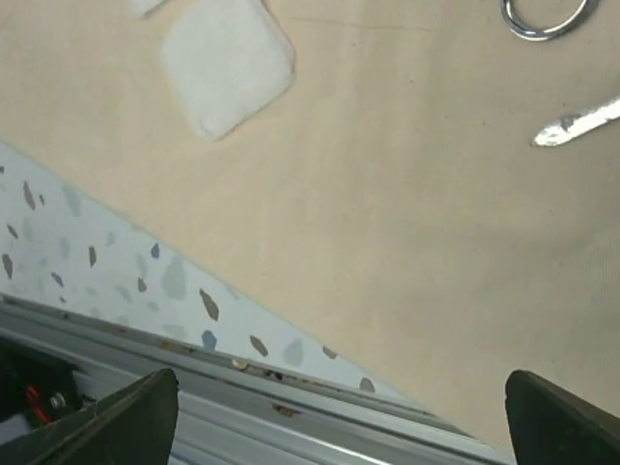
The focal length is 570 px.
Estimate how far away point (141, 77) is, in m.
0.27
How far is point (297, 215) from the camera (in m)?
0.25
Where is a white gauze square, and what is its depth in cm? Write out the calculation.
Location: (229, 57)
Edge pixels: (191, 6), (256, 110)
Span in pixels = sqrt((256 - 191)^2 + (110 - 6)^2) = 123 px
Actual span: about 5.1 cm
Distance = focal length * actual span / span in pixels = 570 * 5.1 / 123 = 23.6 cm
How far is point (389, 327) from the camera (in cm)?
24.6
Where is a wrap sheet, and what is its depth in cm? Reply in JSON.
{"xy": [384, 207], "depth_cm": 22.2}
